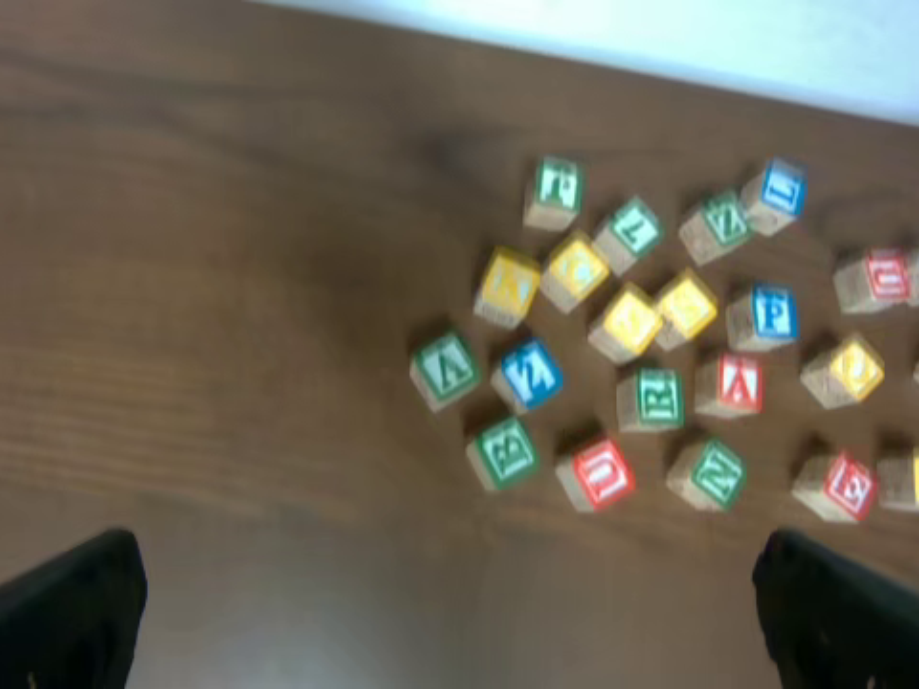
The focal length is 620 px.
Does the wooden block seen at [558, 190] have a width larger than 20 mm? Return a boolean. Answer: true
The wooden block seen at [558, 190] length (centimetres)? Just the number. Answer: 5
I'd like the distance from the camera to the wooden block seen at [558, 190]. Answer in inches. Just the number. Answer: 16
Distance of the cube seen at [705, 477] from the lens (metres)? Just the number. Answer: 0.37
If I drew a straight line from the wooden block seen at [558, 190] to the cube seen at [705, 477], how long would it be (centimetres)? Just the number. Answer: 20
